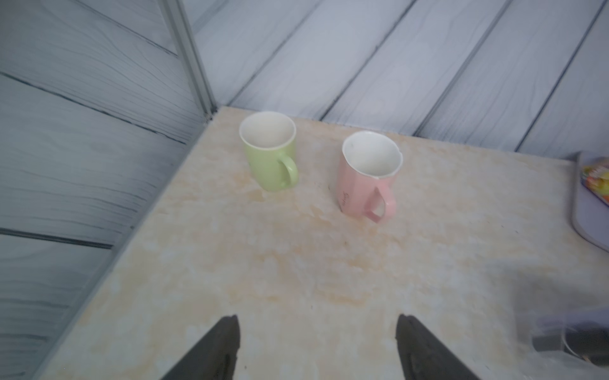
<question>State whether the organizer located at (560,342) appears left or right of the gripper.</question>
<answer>Right</answer>
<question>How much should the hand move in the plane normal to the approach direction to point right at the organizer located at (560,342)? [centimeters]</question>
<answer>26.6 cm right, 14.0 cm down</answer>
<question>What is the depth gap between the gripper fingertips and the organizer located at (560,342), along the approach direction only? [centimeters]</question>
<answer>Roughly 7.5 cm</answer>
